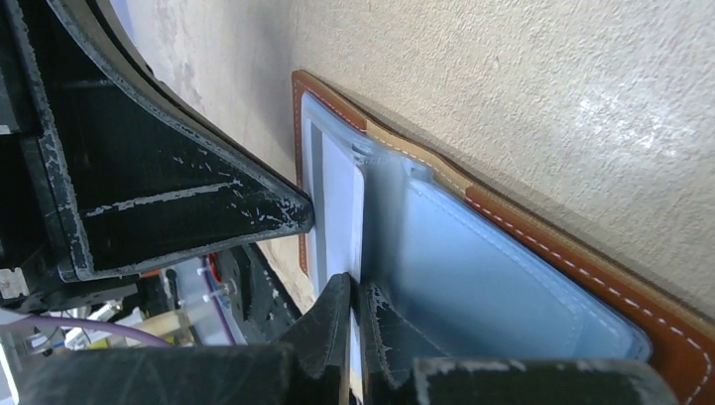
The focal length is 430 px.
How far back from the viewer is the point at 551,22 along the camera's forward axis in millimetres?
80

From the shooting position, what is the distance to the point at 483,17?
0.305 feet

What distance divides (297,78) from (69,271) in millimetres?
104

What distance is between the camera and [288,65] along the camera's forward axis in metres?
0.179

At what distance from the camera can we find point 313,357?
0.250ft

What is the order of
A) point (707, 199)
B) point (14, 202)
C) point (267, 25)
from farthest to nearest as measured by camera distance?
point (267, 25) → point (14, 202) → point (707, 199)

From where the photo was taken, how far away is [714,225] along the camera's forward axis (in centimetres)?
6.7

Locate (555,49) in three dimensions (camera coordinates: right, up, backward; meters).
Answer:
(0.038, 0.029, -0.081)

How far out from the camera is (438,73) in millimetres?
109

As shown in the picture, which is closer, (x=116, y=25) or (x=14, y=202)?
(x=14, y=202)

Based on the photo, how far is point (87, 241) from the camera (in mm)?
140

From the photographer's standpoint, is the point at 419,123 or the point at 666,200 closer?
the point at 666,200

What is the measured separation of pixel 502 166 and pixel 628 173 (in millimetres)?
28

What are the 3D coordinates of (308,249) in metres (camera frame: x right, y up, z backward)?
(-0.022, -0.021, -0.192)

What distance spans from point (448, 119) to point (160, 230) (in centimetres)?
10.9

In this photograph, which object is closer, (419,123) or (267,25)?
(419,123)

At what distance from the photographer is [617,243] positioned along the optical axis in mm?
81

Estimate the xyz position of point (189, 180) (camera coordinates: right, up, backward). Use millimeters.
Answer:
(-59, 8, -153)

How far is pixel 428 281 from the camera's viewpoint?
0.395 ft

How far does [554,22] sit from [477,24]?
1.9 centimetres

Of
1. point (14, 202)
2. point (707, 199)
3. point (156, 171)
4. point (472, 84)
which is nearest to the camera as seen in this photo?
point (707, 199)

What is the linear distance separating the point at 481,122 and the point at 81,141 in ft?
0.402

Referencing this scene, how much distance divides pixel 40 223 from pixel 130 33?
44.6cm
